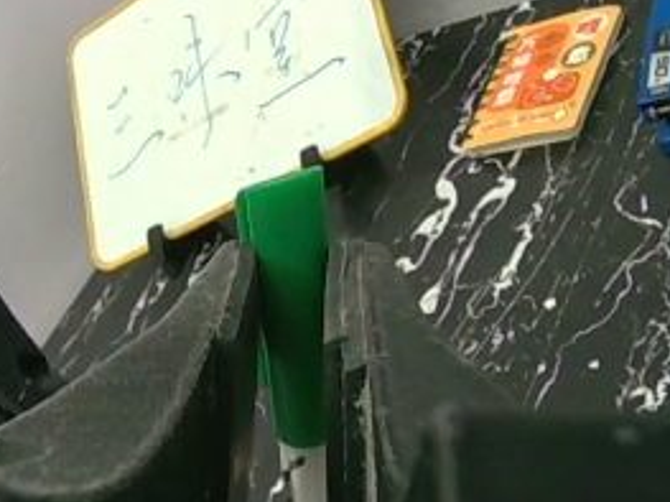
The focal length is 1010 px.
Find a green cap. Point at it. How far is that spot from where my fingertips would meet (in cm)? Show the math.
Where the fingertips would meet: pixel (298, 262), depth ≈ 14.9 cm
Green cap: pixel (281, 215), depth ≈ 14.3 cm
Forward = object depth - fingertip depth = 14.3 - 14.9 = -0.6 cm
Right of the fingertips ≈ -0.2 cm
Down from the fingertips ≈ -0.7 cm
Straight-line distance = √(forward² + right² + down²) = √((-0.6)² + (-0.2)² + (-0.7)²) = 0.9 cm
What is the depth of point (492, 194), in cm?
55.4
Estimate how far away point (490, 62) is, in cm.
66.1
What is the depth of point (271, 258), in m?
0.14
